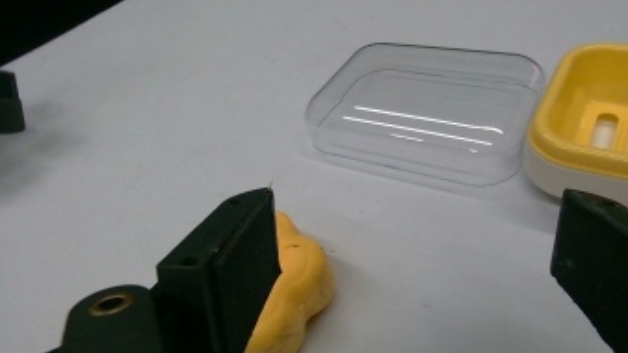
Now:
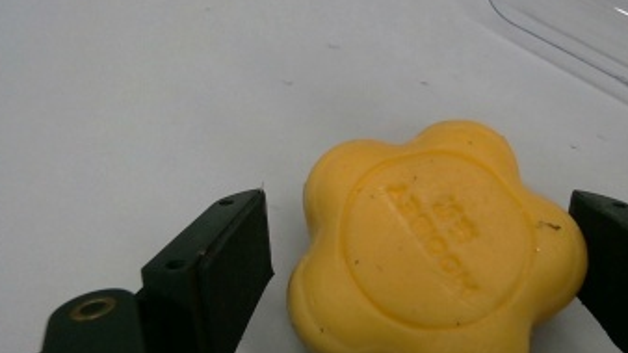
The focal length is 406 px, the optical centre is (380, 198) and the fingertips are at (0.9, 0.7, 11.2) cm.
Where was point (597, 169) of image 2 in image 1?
[374, 220]
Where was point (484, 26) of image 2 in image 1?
[309, 159]
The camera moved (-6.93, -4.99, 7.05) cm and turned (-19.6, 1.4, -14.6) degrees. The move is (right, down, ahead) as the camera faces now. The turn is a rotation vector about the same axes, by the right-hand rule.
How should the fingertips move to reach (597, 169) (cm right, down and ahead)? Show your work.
In image 1: (374, 220)
Lens distortion: small
With the camera's turn undone = (374, 220) rotated by (19.6, -1.4, 14.6) degrees = (376, 76)
Disparity in x = 376 - 597 = -221 px
Pixels from centre = 376 - 380 = -4 px
Depth = (focal length * move right - pixels from centre * move ahead) / disparity = (406 * (-6.93) - (-4) * 7.05) / (-221) = (-2813.58 - (-28.2)) / (-221) = -2785.38 / (-221) = 12.6 cm
Right of the camera = (x - centre x) * depth / focal length = (597 - 380) * 12.6 / 406 = 6.7 cm
Down from the camera = (y - centre y) * depth / focal length = (169 - 198) * 12.6 / 406 = -0.9 cm
Offset = (right, down, depth) - fingertips = (6.7, -0.9, 12.6) - (0.9, 0.7, 11.2) = (5.8, -1.6, 1.4) cm
Between the fingers? no
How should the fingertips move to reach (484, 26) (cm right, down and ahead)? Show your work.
In image 1: (309, 159)
Lens distortion: small
With the camera's turn undone = (309, 159) rotated by (19.6, -1.4, 14.6) degrees = (323, -12)
Disparity in x = 323 - 484 = -161 px
Pixels from centre = 323 - 380 = -57 px
Depth = (focal length * move right - pixels from centre * move ahead) / disparity = (406 * (-6.93) - (-57) * 7.05) / (-161) = (-2813.58 - (-401.85)) / (-161) = -2411.73 / (-161) = 15.0 cm
Right of the camera = (x - centre x) * depth / focal length = (484 - 380) * 15.0 / 406 = 3.8 cm
Down from the camera = (y - centre y) * depth / focal length = (26 - 198) * 15.0 / 406 = -6.4 cm
Offset = (right, down, depth) - fingertips = (3.8, -6.4, 15.0) - (0.9, 0.7, 11.2) = (2.9, -7.1, 3.8) cm
Between the fingers? no
